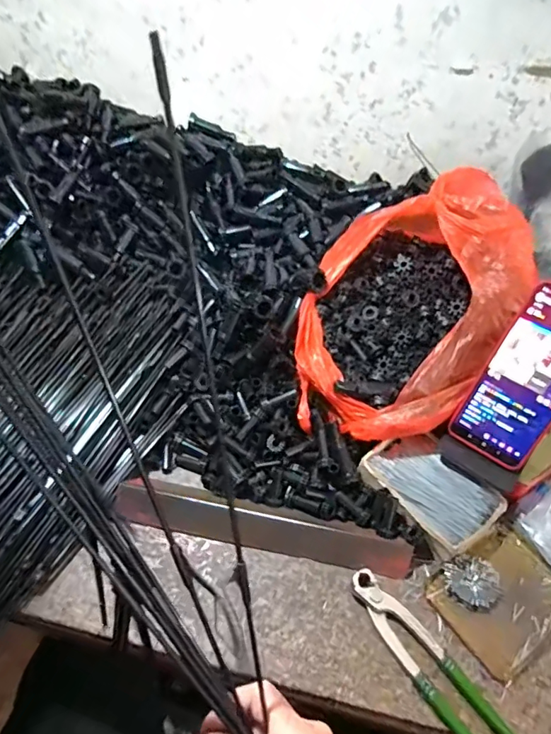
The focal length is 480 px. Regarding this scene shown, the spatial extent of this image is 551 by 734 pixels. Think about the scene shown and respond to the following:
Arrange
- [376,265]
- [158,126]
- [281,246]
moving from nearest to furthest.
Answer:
[376,265] → [281,246] → [158,126]

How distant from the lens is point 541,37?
0.576 meters

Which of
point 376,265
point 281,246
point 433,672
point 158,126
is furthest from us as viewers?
point 158,126

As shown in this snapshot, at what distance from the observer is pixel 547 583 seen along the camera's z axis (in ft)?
1.423

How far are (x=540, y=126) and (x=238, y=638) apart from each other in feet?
2.278

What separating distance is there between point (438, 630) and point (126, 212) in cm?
66.1

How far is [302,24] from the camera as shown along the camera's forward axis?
0.629 m

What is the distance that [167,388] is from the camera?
1.746 feet

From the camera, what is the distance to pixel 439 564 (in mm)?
442

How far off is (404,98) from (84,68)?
0.448 m

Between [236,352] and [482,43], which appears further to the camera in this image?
[482,43]

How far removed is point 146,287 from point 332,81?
14.07 inches

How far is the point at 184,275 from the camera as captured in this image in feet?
2.008

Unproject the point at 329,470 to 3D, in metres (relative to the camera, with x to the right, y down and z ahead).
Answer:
(0.055, 0.104, 0.475)

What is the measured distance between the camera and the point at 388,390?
0.481 meters

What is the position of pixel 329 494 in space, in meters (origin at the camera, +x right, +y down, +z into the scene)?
(0.054, 0.128, 0.471)

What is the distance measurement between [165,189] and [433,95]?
1.255 feet

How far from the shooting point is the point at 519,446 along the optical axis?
440 millimetres

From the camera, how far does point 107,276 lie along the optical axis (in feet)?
2.213

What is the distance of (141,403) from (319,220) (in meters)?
0.350

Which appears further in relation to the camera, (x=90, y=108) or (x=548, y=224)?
(x=90, y=108)

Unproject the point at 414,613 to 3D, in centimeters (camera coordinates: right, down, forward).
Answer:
(12.7, 22.7, 41.7)

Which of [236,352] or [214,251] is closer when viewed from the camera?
[236,352]
